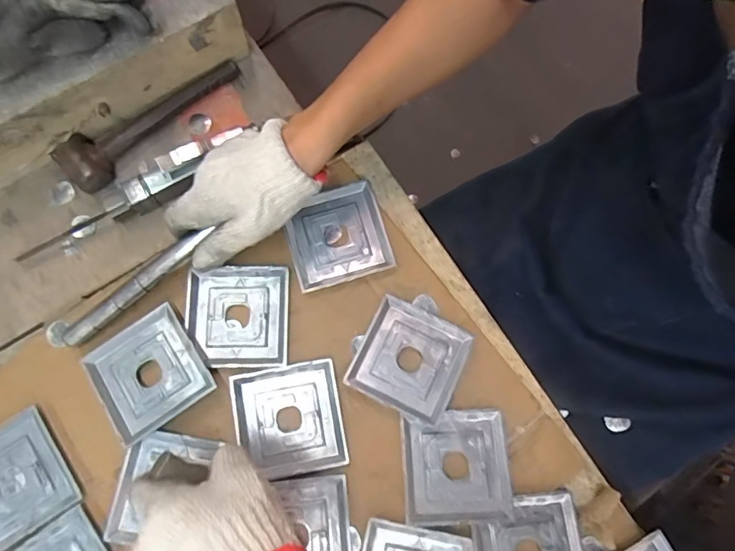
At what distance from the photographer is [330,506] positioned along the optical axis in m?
0.414

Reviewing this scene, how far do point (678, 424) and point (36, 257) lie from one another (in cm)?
61.6

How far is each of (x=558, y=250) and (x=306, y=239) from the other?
0.773 ft

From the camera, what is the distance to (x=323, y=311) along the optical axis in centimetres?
44.8

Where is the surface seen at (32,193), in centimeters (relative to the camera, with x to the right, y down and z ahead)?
(-32.9, -8.1, 48.4)

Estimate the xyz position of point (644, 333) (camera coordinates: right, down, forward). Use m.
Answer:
(0.250, 0.053, 0.445)

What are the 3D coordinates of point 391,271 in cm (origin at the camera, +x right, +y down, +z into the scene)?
(2.2, -0.3, 45.8)

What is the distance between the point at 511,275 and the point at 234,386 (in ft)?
0.936

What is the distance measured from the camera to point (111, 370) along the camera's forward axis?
0.430 meters

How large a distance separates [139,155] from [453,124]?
0.913 meters

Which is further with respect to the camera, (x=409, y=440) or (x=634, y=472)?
(x=634, y=472)

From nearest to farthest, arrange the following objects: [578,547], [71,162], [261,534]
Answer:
[261,534], [578,547], [71,162]

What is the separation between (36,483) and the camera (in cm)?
41.1

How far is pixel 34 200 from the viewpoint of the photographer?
1.586 ft

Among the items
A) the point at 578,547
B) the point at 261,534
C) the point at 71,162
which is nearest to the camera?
the point at 261,534

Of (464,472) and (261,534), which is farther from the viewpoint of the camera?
(464,472)

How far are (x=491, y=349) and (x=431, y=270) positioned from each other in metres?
0.091

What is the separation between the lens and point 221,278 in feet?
1.468

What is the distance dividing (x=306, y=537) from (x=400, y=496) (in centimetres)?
8.4

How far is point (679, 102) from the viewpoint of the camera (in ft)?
0.950

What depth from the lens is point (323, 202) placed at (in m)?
0.465

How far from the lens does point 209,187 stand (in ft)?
1.292

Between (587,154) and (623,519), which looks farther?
(587,154)
